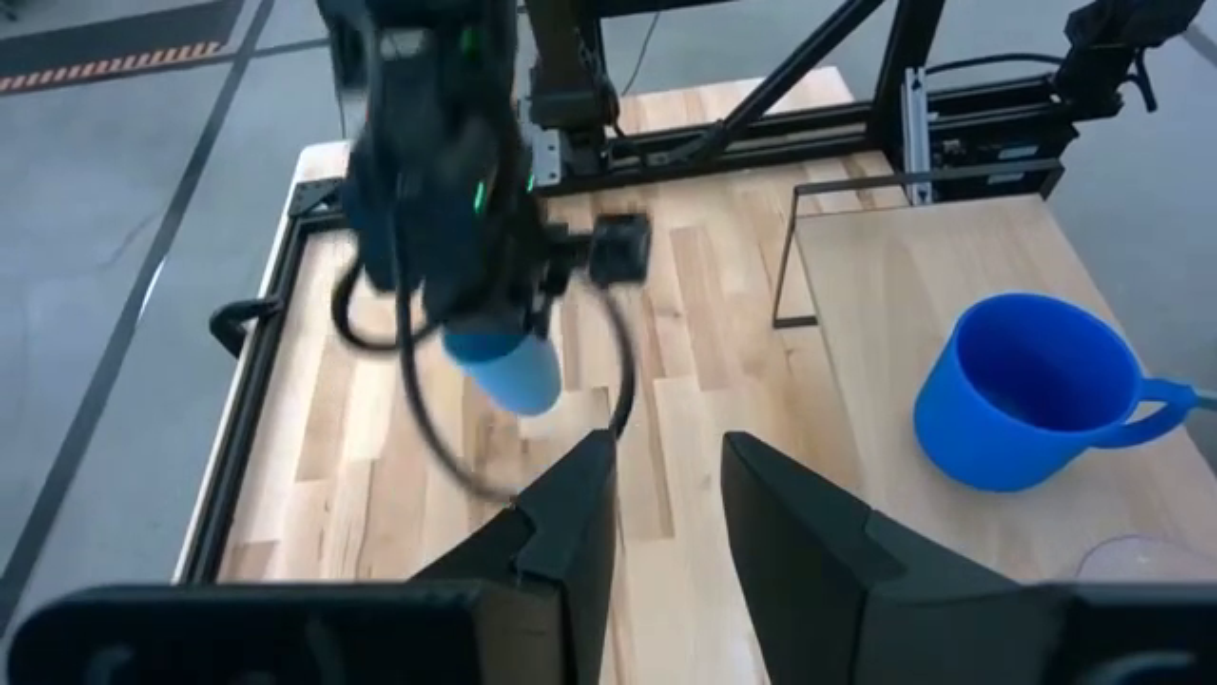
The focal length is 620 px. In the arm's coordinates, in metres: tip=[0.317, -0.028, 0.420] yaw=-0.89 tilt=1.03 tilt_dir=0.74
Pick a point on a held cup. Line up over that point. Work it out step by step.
Held cup: at (508, 366)
Going straight down, the gripper lands: below the picture
Error right in the picture ~ -0.112 m
Error up in the picture ~ 0.219 m
Picture right, in the arm's axes = (cos(yaw), sin(yaw)) = (cos(-0.89), sin(-0.89)) = (0.629, -0.777)
Picture up, in the arm's axes = (-sin(yaw), cos(yaw)) = (0.777, 0.629)
Move = error right * picture right + error up * picture up = -0.112 * (0.629, -0.777) + 0.219 * (0.777, 0.629) = (0.100, 0.225) m
Goal = tip + move = (0.317, -0.028) + (0.100, 0.225) = (0.417, 0.197) m
Length of the move = sqrt(0.100**2 + 0.225**2) = 0.246 m
Lined up already (within 0.02 m)? 0.246 >= 0.02, so no
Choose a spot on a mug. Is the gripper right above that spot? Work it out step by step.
Mug: at (1029, 389)
Going straight down, the gripper lands: below the picture
Error right in the picture ~ 0.218 m
Error up in the picture ~ 0.159 m
Picture right, in the arm's axes = (cos(yaw), sin(yaw)) = (cos(-0.89), sin(-0.89)) = (0.629, -0.777)
Picture up, in the arm's axes = (-sin(yaw), cos(yaw)) = (0.777, 0.629)
Move = error right * picture right + error up * picture up = 0.218 * (0.629, -0.777) + 0.159 * (0.777, 0.629) = (0.261, -0.069) m
Goal = tip + move = (0.317, -0.028) + (0.261, -0.069) = (0.578, -0.097) m
Length of the move = sqrt(0.261**2 + (-0.069)**2) = 0.270 m
Lined up (within 0.02 m)? 0.270 >= 0.02, so no
